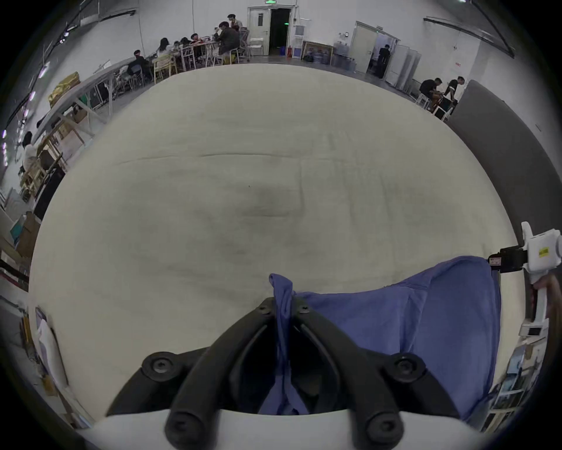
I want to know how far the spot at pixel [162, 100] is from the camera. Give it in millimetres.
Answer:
358
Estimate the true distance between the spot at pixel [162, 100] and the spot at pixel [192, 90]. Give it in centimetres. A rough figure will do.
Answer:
11
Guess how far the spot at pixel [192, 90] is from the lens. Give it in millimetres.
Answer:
382
